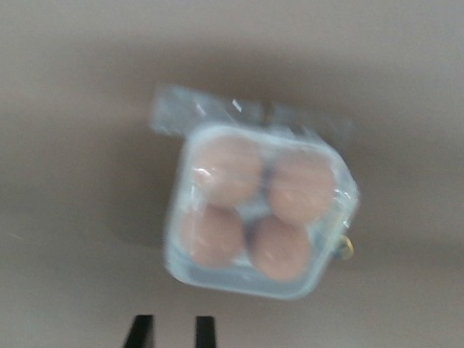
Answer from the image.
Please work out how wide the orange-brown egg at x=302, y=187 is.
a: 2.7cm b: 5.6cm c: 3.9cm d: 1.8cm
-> c
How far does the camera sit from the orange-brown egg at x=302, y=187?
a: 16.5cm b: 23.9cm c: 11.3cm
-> b
